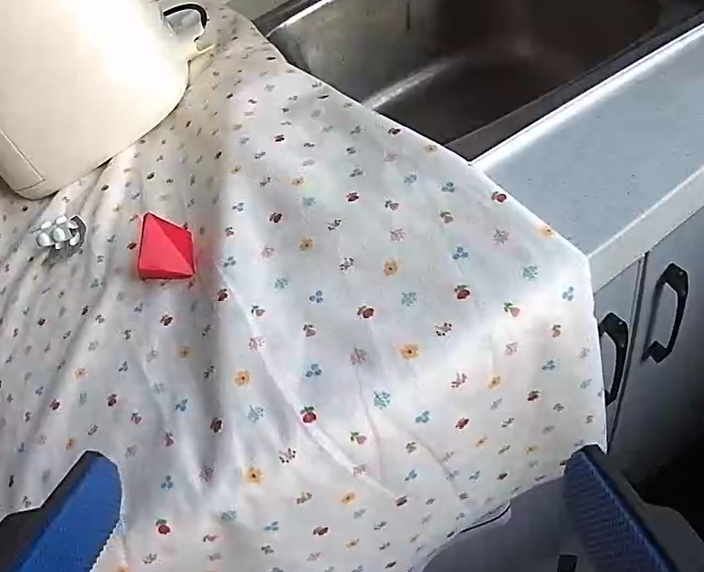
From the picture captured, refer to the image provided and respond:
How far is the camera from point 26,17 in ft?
1.109

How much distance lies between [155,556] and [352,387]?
0.126 m

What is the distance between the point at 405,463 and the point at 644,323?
0.228 metres

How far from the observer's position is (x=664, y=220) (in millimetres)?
264

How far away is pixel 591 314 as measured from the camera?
10.33 inches

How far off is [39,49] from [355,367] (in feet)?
1.134

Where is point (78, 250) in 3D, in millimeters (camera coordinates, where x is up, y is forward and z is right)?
(28, 392, -209)

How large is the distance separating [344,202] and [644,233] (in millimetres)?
162

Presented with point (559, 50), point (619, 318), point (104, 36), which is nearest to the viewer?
point (619, 318)

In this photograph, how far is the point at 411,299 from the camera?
0.263m

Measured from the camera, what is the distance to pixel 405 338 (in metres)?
0.252

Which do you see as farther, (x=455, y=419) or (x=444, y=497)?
(x=444, y=497)

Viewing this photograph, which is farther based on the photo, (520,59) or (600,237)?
(520,59)

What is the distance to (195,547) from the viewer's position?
242 millimetres

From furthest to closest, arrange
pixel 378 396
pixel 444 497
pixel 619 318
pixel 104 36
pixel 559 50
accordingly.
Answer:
1. pixel 559 50
2. pixel 104 36
3. pixel 619 318
4. pixel 444 497
5. pixel 378 396

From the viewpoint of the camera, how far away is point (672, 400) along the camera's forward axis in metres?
0.583

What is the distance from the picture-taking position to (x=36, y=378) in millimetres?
325

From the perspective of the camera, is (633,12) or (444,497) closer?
(444,497)

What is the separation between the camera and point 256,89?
16.24 inches

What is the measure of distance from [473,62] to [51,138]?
0.460 metres

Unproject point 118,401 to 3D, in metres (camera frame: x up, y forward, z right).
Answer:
(-0.064, 0.288, -0.129)

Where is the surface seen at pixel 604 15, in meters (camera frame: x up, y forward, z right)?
(0.257, 0.450, 0.241)

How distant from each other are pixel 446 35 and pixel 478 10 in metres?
0.049
